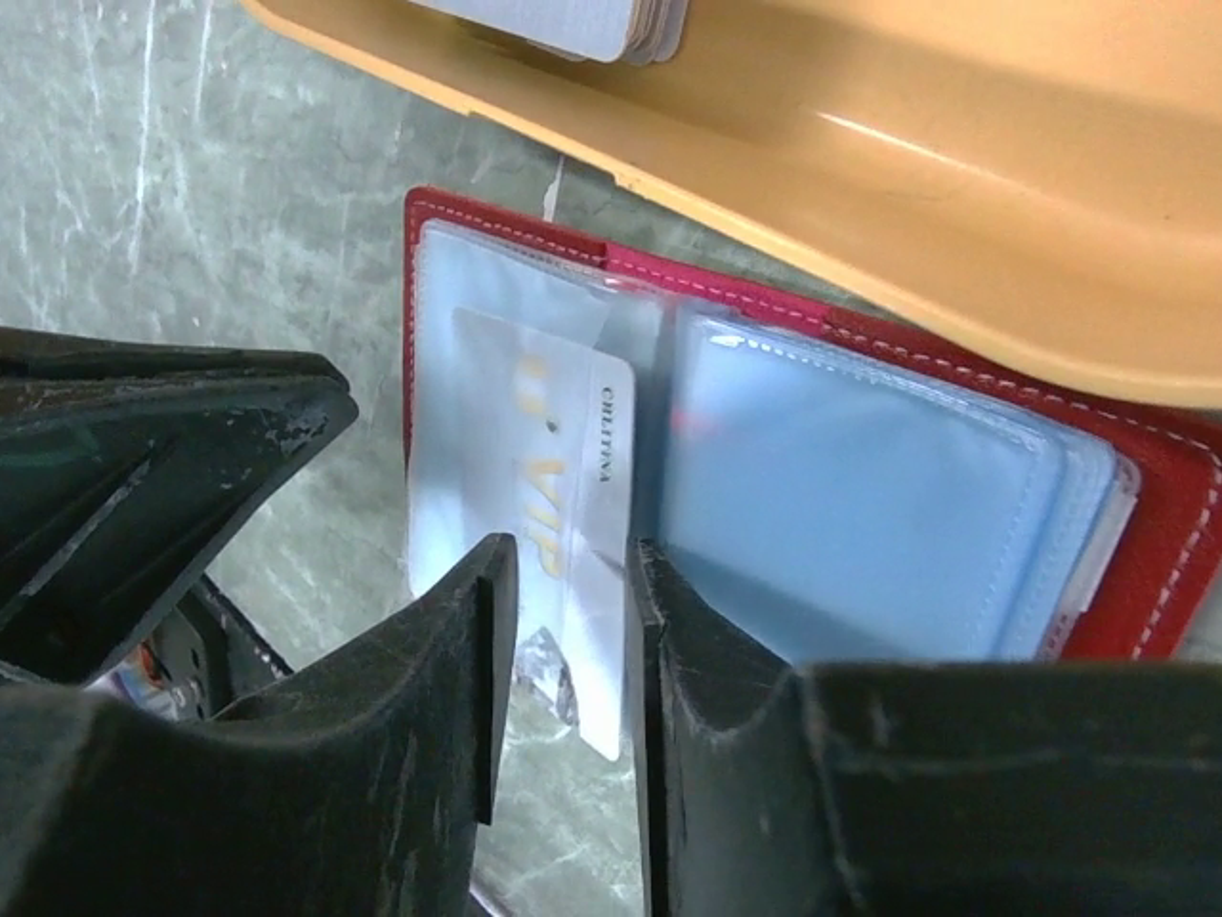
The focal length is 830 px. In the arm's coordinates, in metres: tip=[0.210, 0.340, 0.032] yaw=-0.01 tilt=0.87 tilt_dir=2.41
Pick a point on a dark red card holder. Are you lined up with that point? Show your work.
Dark red card holder: pixel (1198, 459)
Spot straight below the gripper: (610, 539)
Error right in the picture ~ 0.086 m
Error up in the picture ~ 0.033 m
Picture right, in the arm's axes = (cos(yaw), sin(yaw)) = (cos(-0.01), sin(-0.01)) = (1.000, -0.010)
Picture up, in the arm's axes = (-sin(yaw), cos(yaw)) = (0.010, 1.000)
Move = error right * picture right + error up * picture up = 0.086 * (1.000, -0.010) + 0.033 * (0.010, 1.000) = (0.086, 0.032) m
New position = tip + move = (0.210, 0.340) + (0.086, 0.032) = (0.296, 0.372) m
Length of the move = sqrt(0.086**2 + 0.032**2) = 0.092 m
Lined up (within 0.02 m)? 0.092 >= 0.02, so no
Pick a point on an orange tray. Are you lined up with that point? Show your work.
Orange tray: pixel (1085, 180)
Spot straight below the gripper: (610, 539)
Error right in the picture ~ 0.068 m
Error up in the picture ~ 0.066 m
Picture right, in the arm's axes = (cos(yaw), sin(yaw)) = (cos(-0.01), sin(-0.01)) = (1.000, -0.010)
Picture up, in the arm's axes = (-sin(yaw), cos(yaw)) = (0.010, 1.000)
Move = error right * picture right + error up * picture up = 0.068 * (1.000, -0.010) + 0.066 * (0.010, 1.000) = (0.069, 0.065) m
New position = tip + move = (0.210, 0.340) + (0.069, 0.065) = (0.279, 0.405) m
Length of the move = sqrt(0.069**2 + 0.065**2) = 0.095 m
Lined up (within 0.02 m)? 0.095 >= 0.02, so no
